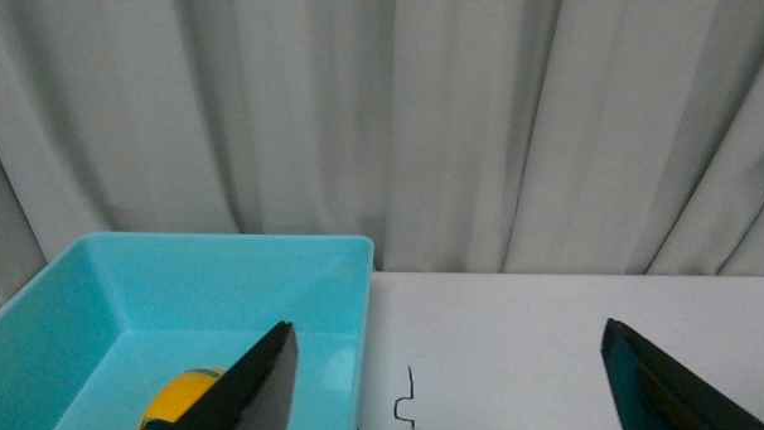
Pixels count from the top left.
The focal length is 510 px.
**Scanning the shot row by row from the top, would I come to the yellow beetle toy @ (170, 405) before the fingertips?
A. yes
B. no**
B

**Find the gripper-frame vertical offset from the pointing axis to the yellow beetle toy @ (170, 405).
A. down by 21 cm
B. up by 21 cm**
A

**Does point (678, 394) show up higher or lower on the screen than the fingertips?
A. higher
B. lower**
B

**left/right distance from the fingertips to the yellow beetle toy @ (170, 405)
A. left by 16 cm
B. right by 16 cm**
A

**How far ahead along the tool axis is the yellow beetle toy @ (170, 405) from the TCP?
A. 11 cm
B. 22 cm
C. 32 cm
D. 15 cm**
D

